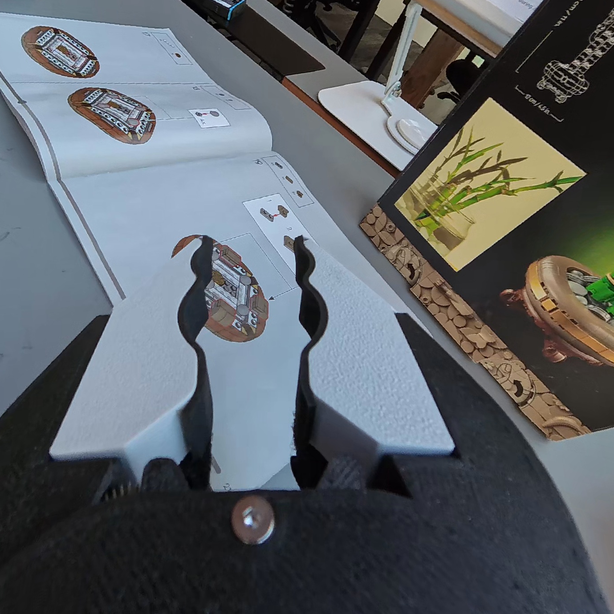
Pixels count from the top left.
Prompt: How do the open instruction booklet at pixel (128, 139) and the spot at (509, 487) compare, which is closer to the camera?
Response: The spot at (509, 487)

Prompt: Could you figure out which of the spot at (590, 335) and the spot at (602, 500) is farther away?
Response: The spot at (602, 500)

Prompt: Taking depth into account, what's the distance between the open instruction booklet at pixel (128, 139) and the spot at (509, 487), in centimeters?
Response: Approx. 24.5 cm

Prompt: Please estimate how far the spot at (40, 124) lies from the spot at (602, 500). I need it in centimeters.
Response: Approx. 40.2 cm

Prompt: how far away is the spot at (440, 33) from the camera in this shot
I need it in centimeters.
Response: Approx. 211.7 cm

Prompt: Is the spot at (145, 344) more in the foreground than the spot at (98, 229)? (yes/no)
Response: Yes

